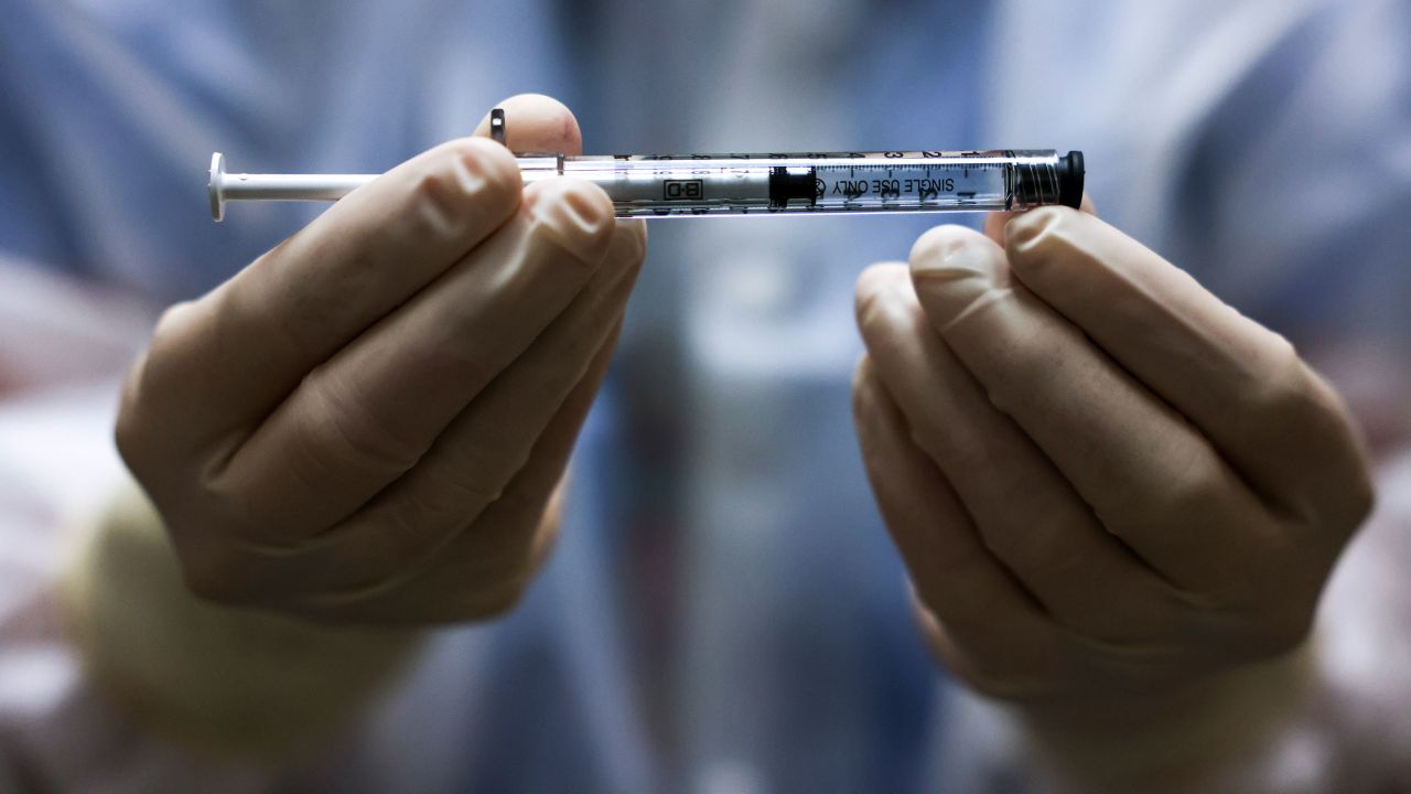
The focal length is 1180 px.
Point [1056, 119] and point [1324, 534] differ in depth, and the closer of them is point [1324, 534].
In this photo, of point [1014, 110] and point [930, 499], the one closer to the camera is point [930, 499].
The distance of the white latex glove seen at [1095, 471] from the syringe seen at [740, 179] is about 6 cm.
The camera is separated from the white latex glove seen at [1095, 471] by 15 cm.
The z-distance from the camera to the syringe seen at [740, 179] is 16 cm.
From point [1324, 534] to point [930, 499] it is 6 cm.
